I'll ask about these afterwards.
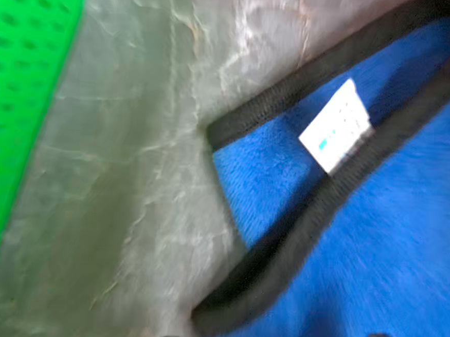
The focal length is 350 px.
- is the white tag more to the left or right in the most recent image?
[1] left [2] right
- 2
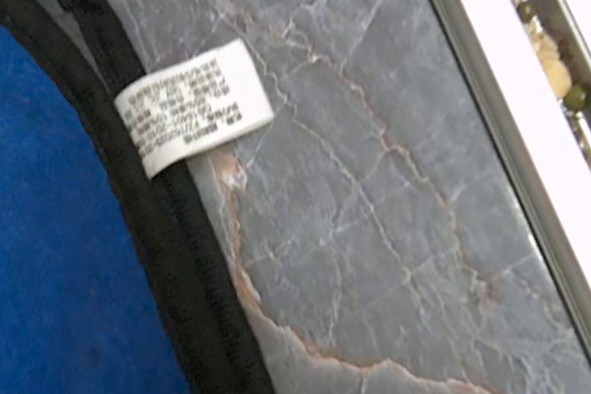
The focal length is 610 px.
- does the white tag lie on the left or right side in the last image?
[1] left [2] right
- 1
